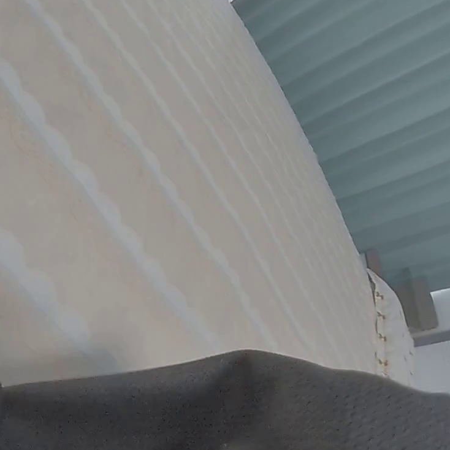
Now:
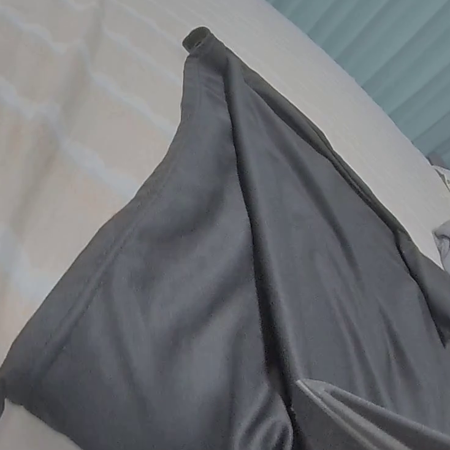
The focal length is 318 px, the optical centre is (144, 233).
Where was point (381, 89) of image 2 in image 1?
[342, 171]
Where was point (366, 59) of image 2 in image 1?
[339, 135]
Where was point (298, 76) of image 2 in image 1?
[224, 175]
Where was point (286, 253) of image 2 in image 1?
out of view
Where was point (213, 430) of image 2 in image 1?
out of view
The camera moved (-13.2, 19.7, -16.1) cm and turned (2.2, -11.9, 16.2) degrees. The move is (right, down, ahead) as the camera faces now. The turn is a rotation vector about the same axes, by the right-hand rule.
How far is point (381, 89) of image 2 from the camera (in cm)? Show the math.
Same point in image 1: (342, 171)
Lens distortion: too large to triangulate
Depth ≈ 124.1 cm
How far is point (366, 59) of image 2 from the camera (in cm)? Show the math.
Same point in image 1: (339, 135)
Lens distortion: too large to triangulate
Depth ≈ 119.1 cm
